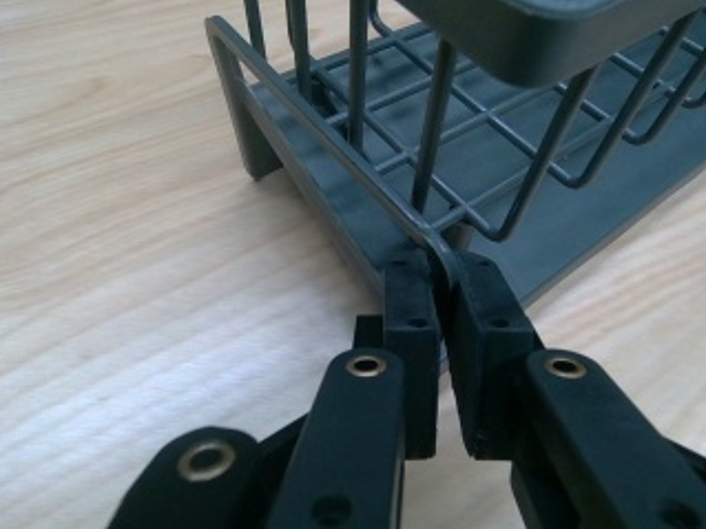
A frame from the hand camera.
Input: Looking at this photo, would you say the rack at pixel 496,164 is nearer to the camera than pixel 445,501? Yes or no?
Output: No
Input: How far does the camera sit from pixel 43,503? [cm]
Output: 11.7 cm.
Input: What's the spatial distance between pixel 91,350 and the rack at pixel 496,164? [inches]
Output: It's about 5.1 in.
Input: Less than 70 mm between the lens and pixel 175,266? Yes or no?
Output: No
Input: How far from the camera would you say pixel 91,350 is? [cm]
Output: Maybe 13.6 cm.
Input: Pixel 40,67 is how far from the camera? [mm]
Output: It's about 199 mm away.
